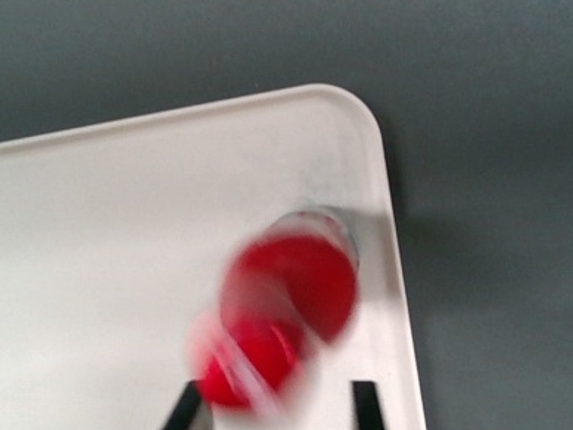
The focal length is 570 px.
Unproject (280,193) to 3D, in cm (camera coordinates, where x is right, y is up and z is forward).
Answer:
(-0.3, 1.2, 31.2)

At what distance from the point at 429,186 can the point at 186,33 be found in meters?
0.16

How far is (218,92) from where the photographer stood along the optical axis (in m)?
0.32

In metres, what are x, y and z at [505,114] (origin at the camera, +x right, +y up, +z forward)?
(0.116, 0.053, 0.294)

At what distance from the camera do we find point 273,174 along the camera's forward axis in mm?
312

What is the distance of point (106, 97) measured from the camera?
324 mm

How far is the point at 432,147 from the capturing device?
0.30 meters

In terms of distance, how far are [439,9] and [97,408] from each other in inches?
11.66

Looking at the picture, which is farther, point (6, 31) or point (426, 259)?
point (6, 31)

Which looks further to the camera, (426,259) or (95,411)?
(95,411)

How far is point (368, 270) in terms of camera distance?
0.31 m

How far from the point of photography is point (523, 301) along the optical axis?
0.982 feet

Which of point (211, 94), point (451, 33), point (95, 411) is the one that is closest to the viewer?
point (451, 33)

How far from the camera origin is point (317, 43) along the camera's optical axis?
0.30 meters

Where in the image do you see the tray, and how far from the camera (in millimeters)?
[8, 276], 338 millimeters

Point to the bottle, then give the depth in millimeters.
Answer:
[280, 305], 169 millimeters

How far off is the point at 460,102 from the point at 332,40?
76mm

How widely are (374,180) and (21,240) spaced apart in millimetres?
207

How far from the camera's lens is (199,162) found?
0.32 m
